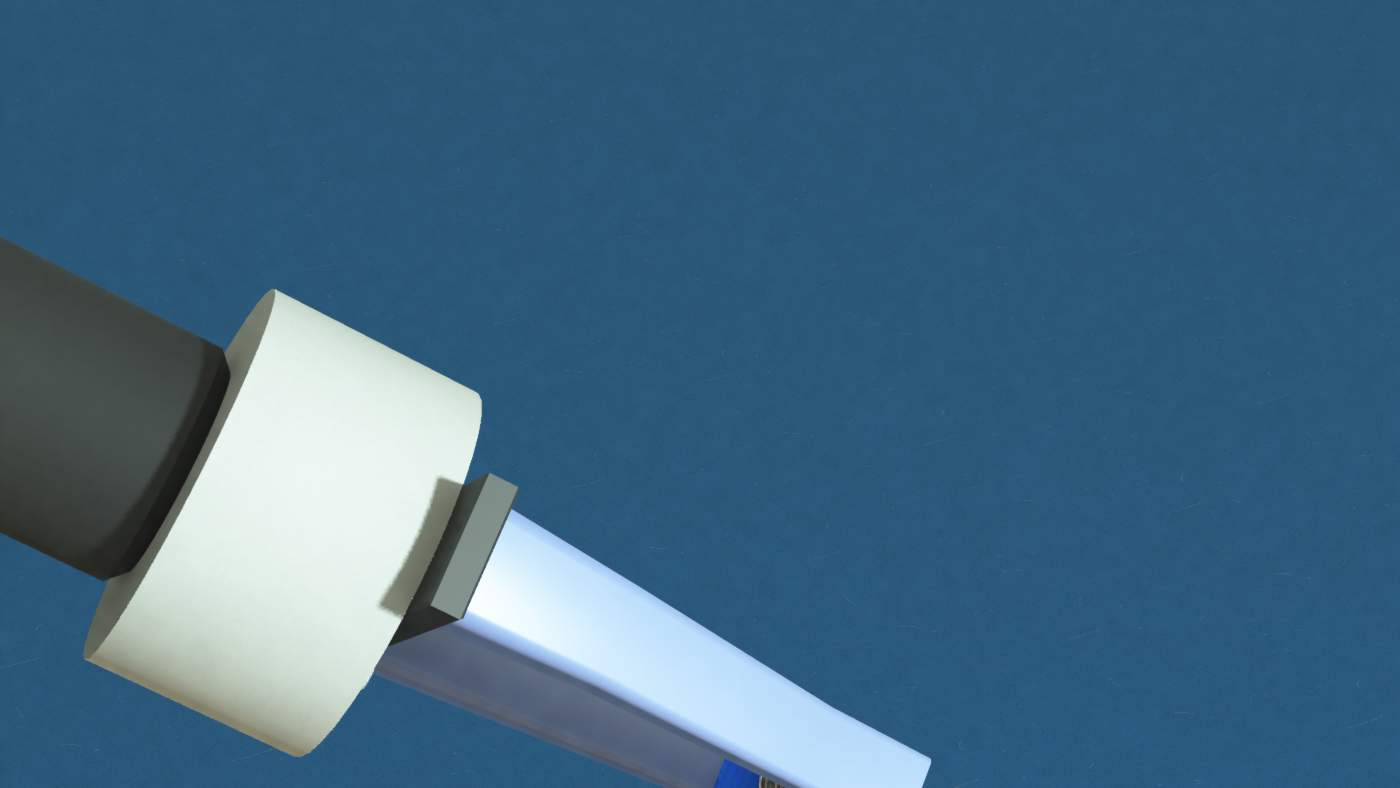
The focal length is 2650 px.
- Depth to the spot at pixel 186,714, please.
[a] 7 ft [b] 4 ft
- a
- Distance from camera: which is greater, the spot at pixel 688,777 or the spot at pixel 1173,138?
[a] the spot at pixel 688,777 [b] the spot at pixel 1173,138
- b
- Would the spot at pixel 956,343 be farther from the viewpoint than the spot at pixel 707,778?
[a] No [b] Yes
- b
- Judging by depth only, is the spot at pixel 1013,96 nearer to the viewer than the spot at pixel 927,350?
[a] No [b] Yes
- a
